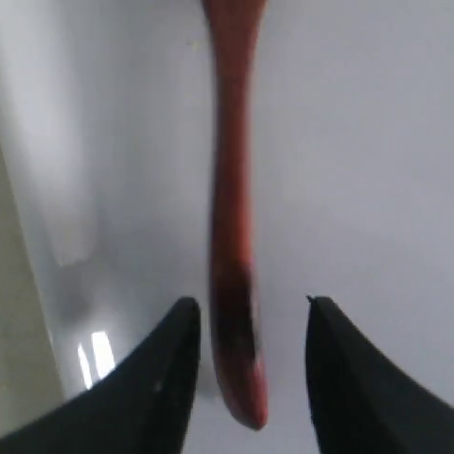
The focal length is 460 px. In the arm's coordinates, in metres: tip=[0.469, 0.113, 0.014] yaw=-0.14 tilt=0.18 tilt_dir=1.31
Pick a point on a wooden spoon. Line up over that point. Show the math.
Wooden spoon: at (234, 19)
Going straight down, the gripper lands at: (255, 318)
Gap right in the image ~ -0.007 m
Gap up in the image ~ 0.079 m
Image right, in the arm's axes = (cos(yaw), sin(yaw)) = (cos(-0.14), sin(-0.14)) = (0.990, -0.140)
Image up, in the arm's axes = (-sin(yaw), cos(yaw)) = (0.140, 0.990)
Move = gap right * image right + gap up * image up = -0.007 * (0.990, -0.140) + 0.079 * (0.140, 0.990) = (0.004, 0.079) m
Target = tip + move = (0.469, 0.113) + (0.004, 0.079) = (0.473, 0.192) m
Distance to move = sqrt(0.004**2 + 0.079**2) = 0.079 m
Lined up already (within 0.02 m)? 0.079 >= 0.02, so no
